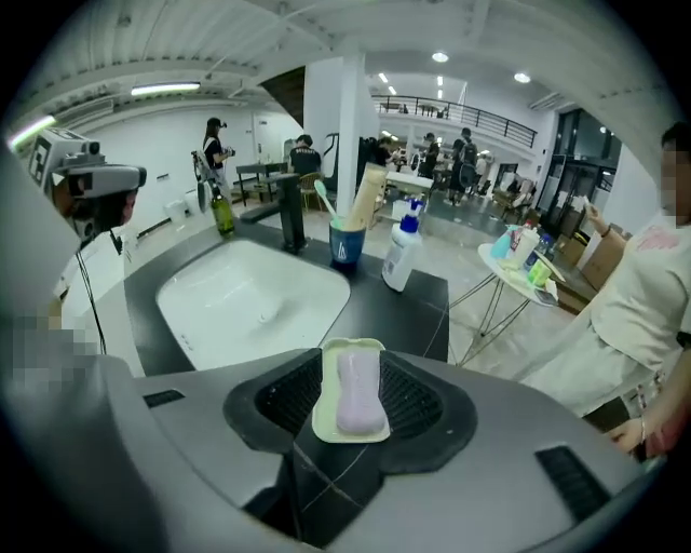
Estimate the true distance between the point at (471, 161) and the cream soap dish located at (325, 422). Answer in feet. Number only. 12.1
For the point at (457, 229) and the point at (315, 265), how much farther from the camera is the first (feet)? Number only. 5.7
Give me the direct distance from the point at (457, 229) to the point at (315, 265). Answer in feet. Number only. 8.2
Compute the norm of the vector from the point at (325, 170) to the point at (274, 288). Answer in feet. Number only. 10.5
